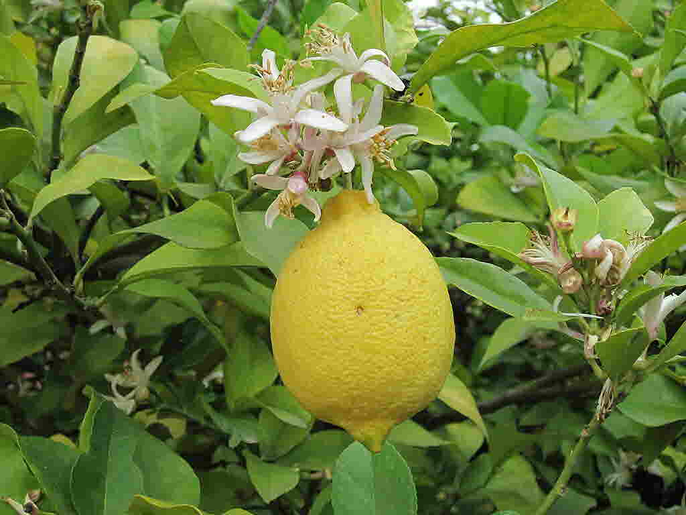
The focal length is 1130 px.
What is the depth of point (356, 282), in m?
0.385
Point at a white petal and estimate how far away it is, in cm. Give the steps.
Pixel: (243, 104)
Edge pixels: (212, 100), (270, 108)
Span in pixels = √((270 - 212)² + (108 - 100)²) = 59 px
Physical span ≈ 2.1 cm
Distance from the camera = focal length × physical span / span in pixels = 1130 × 2.1 / 59 = 40.2 cm
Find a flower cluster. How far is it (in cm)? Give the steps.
Pixel: (315, 126)
Edge pixels: (265, 221), (376, 50)
Span in pixels = √((376 - 265)² + (221 - 50)²) = 204 px
Physical span ≈ 7.3 cm
Distance from the camera = focal length × physical span / span in pixels = 1130 × 7.3 / 204 = 40.4 cm
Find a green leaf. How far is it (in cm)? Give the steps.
Pixel: (163, 125)
Edge pixels: (147, 66), (174, 181)
Span in pixels = √((174 - 147)² + (181 - 66)²) = 118 px
Physical span ≈ 5.9 cm
Distance from the camera = focal length × physical span / span in pixels = 1130 × 5.9 / 118 = 56.5 cm
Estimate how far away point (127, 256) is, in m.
0.618
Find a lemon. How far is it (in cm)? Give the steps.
Pixel: (362, 320)
Edge pixels: (349, 190), (374, 450)
Span in pixels = √((374 - 349)² + (450 - 190)²) = 261 px
Physical span ≈ 9.0 cm
Distance from the camera = focal length × physical span / span in pixels = 1130 × 9.0 / 261 = 39.0 cm
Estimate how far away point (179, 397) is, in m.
0.585
